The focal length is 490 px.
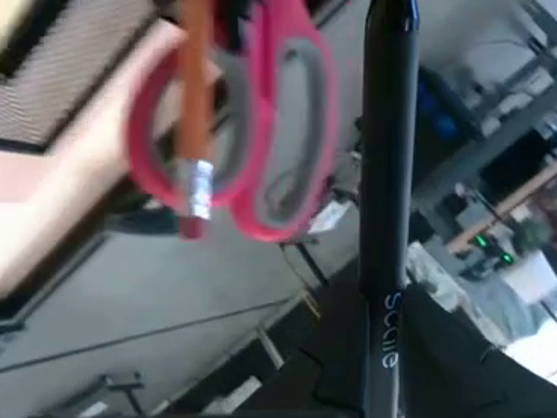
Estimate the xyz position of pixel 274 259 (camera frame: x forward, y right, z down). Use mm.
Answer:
(3207, -13, 327)

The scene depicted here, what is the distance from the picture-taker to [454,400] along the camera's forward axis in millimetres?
61

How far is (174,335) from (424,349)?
3.309 meters

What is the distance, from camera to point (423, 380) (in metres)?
0.074

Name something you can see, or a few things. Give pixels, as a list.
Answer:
- orange pencil (189, 88)
- black pen (389, 179)

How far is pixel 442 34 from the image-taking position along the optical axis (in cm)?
226.6

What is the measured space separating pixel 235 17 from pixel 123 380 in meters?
3.573

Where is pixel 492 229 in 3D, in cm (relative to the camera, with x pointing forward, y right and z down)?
(268.2, 122.4, 11.6)

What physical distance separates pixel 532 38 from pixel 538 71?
0.231 metres

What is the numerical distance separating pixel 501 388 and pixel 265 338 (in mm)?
4356

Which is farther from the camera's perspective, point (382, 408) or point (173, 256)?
point (173, 256)

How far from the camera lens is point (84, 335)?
2.509m

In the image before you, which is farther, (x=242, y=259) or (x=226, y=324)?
(x=226, y=324)

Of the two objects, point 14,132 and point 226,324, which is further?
point 226,324

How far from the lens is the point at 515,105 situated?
2633 millimetres

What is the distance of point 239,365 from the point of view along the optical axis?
4295mm

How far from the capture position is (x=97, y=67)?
0.933 ft

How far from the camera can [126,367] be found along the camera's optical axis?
321.2cm
